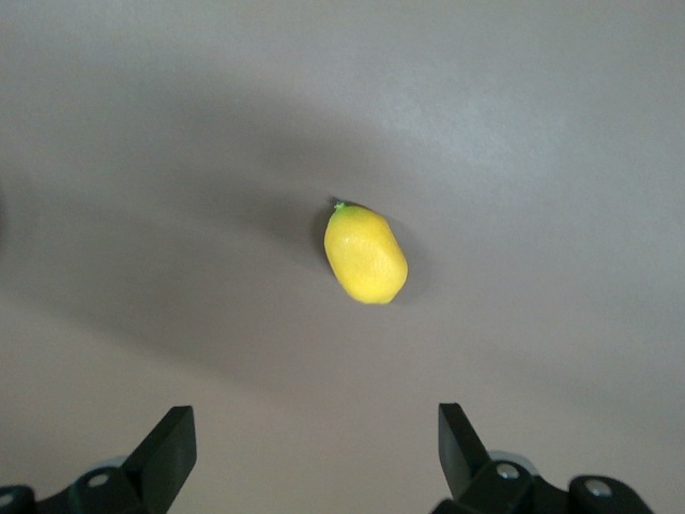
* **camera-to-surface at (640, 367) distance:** 393 mm
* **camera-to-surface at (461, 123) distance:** 343 mm
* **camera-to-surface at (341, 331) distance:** 409 mm
